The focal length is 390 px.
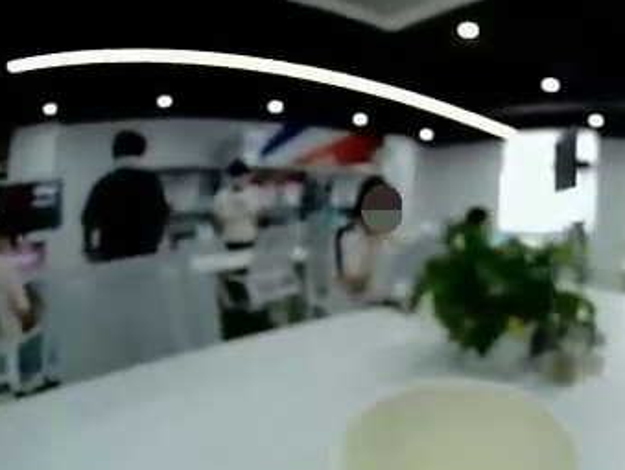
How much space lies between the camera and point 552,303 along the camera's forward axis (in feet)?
2.133

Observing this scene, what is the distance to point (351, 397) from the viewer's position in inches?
26.87

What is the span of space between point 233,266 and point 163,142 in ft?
9.106

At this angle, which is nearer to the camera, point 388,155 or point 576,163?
point 576,163

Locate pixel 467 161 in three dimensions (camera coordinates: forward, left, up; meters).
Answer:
(6.226, -2.517, 1.321)

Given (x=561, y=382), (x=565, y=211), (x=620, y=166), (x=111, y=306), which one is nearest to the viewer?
(x=561, y=382)

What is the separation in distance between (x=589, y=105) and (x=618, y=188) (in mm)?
1280

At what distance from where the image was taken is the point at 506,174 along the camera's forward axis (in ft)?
18.489

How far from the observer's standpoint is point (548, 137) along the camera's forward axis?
5.054 metres

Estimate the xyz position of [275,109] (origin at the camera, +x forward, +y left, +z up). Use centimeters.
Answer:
(563.3, 64.1, 184.5)

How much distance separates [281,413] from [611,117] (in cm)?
589.7

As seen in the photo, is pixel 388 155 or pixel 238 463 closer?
pixel 238 463

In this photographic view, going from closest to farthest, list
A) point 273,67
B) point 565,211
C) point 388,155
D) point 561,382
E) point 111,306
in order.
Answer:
point 561,382
point 111,306
point 273,67
point 565,211
point 388,155

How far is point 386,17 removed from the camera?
2496mm

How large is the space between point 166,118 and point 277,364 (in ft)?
15.624

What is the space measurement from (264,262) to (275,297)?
272mm

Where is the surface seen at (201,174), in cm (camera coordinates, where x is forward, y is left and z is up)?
(508.6, 151.0, 84.3)

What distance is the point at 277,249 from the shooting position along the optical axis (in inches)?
118.50

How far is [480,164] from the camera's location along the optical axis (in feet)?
19.750

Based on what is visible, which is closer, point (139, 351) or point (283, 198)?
point (139, 351)

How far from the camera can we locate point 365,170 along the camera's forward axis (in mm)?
6569

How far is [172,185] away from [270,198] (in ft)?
4.577

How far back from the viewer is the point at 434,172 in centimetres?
680.9
